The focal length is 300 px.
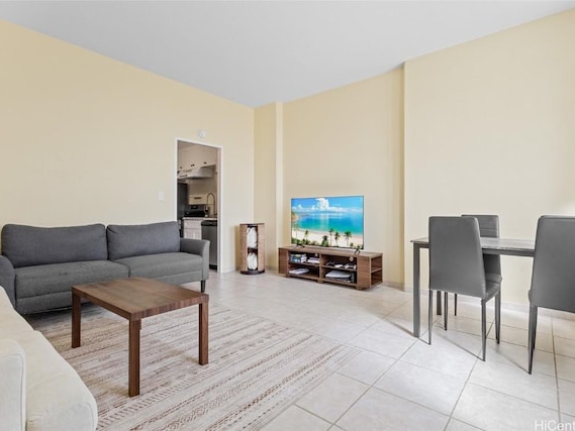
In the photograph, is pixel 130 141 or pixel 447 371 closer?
pixel 447 371

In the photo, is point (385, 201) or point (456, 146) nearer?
point (456, 146)

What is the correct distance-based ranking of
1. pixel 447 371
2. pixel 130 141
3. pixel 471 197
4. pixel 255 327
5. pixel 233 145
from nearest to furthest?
1. pixel 447 371
2. pixel 255 327
3. pixel 471 197
4. pixel 130 141
5. pixel 233 145

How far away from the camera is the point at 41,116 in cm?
326

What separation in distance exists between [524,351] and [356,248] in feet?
7.11

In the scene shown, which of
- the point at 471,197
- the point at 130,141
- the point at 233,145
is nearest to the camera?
the point at 471,197

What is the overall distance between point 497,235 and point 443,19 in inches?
84.6

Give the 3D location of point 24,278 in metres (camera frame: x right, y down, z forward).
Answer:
(-2.18, 0.52, 2.58)

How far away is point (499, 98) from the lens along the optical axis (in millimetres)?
3132

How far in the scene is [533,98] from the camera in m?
2.95

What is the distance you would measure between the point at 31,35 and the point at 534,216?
541 cm

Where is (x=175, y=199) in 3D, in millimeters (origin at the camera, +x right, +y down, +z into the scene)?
(-1607, -233, 4397)

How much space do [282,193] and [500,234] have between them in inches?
126

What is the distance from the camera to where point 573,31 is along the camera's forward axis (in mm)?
2753

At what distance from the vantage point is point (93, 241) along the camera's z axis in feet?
11.1

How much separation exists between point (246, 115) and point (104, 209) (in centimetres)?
283

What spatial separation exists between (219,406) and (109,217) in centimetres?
299

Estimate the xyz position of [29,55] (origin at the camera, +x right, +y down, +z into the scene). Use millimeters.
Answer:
(-2639, -1648, 3172)

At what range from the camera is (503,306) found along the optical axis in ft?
10.2

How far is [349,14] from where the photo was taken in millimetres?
2854

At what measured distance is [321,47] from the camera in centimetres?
344

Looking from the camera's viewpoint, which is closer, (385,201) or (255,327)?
(255,327)

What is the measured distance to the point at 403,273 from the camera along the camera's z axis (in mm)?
3898
